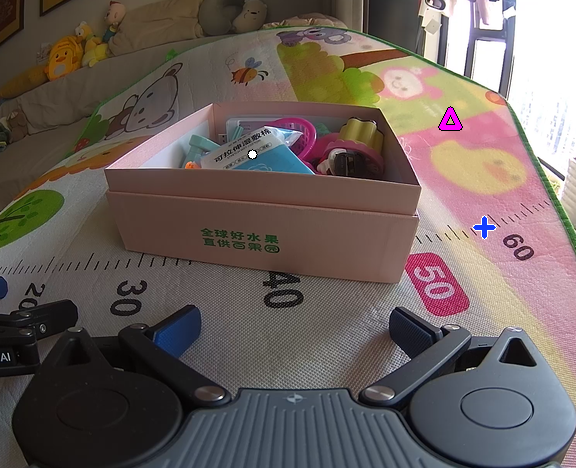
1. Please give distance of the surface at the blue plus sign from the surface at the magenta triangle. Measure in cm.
around 22.7 centimeters
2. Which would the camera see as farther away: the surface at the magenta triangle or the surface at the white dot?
the surface at the magenta triangle
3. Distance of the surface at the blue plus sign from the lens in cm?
around 21.2 centimeters
